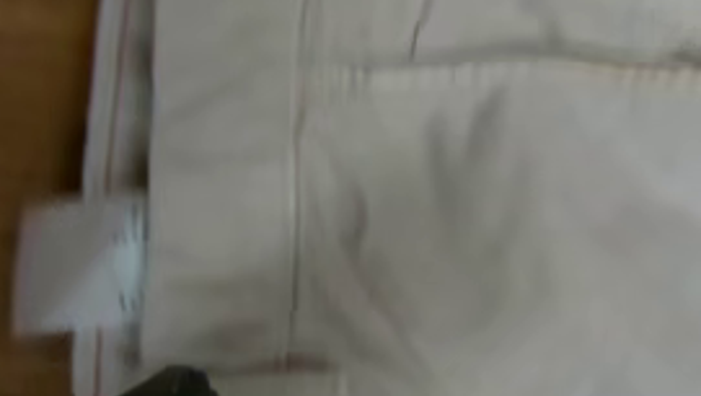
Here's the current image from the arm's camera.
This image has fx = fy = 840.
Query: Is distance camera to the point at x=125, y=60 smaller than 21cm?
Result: no
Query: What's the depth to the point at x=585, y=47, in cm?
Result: Estimated at 26.2cm.
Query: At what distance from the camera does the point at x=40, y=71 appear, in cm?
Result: Roughly 30.2cm from the viewpoint.
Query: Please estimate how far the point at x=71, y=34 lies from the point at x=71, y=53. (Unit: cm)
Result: It's about 0.6cm.
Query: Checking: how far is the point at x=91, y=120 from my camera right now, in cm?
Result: 27.5cm or so.
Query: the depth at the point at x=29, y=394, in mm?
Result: Around 307mm.
